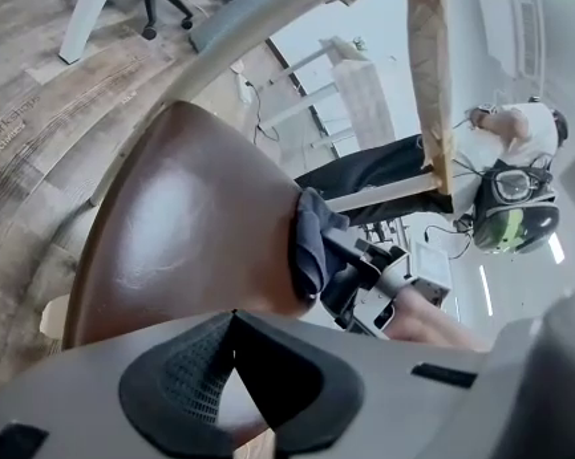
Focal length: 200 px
**Who's farther from the camera here, pixel column 96, row 300 or pixel column 44, row 218?**
pixel column 44, row 218

**Distance from pixel column 150, row 104 to pixel column 242, row 82 (centimeters)? Just the number.**
79.6

**From the camera, how far is pixel column 262, row 248 (centimeters)? Just the number.**
20.6

**Of pixel column 292, row 287 and pixel column 245, row 288, which is a longer way from the camera?**
pixel column 292, row 287

**From the camera, how far is pixel column 242, row 82 (centimeters)? Just the number.**
107.9

